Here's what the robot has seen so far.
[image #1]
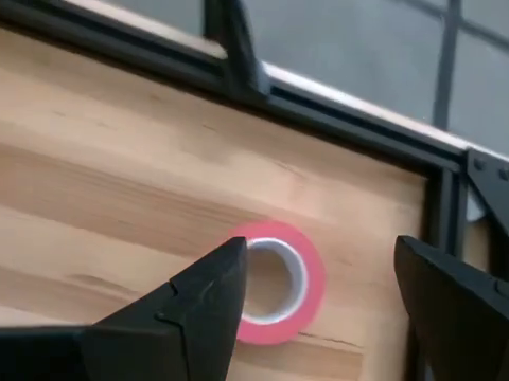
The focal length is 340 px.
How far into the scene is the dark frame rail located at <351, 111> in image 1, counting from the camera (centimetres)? 21.1 cm
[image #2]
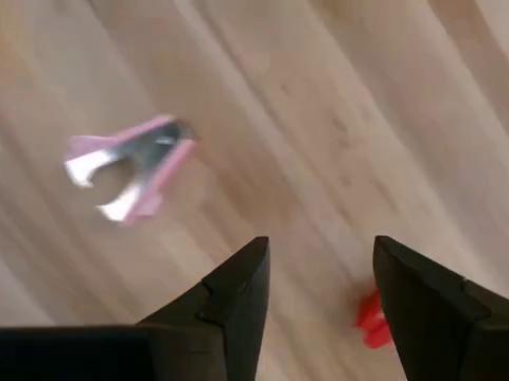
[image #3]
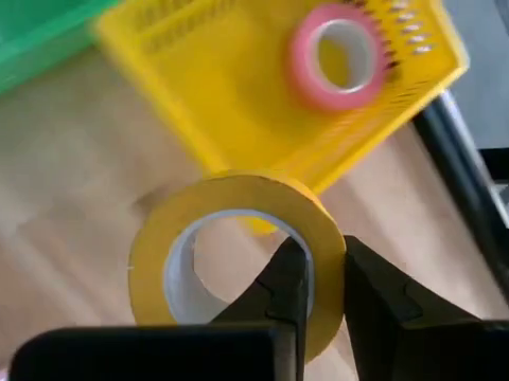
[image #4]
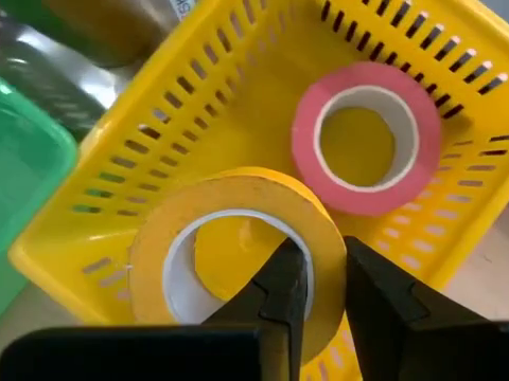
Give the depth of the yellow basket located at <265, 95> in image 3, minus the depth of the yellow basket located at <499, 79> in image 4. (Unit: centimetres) 10.1 cm
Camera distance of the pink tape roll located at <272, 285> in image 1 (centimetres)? 19.3 cm
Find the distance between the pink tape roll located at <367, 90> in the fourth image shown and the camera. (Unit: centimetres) 13.0 cm
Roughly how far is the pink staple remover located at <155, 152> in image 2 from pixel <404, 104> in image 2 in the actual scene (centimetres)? 12.8 cm
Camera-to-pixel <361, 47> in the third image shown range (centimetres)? 20.1 cm
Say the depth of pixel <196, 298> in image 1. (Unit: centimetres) 6.9 cm
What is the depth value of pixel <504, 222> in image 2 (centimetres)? 15.8 cm
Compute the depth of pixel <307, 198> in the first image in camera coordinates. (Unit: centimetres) 21.1 cm
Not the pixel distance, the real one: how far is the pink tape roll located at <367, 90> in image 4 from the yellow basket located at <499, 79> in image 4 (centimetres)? 4.5 cm
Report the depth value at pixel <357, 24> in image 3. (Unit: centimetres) 19.1 cm
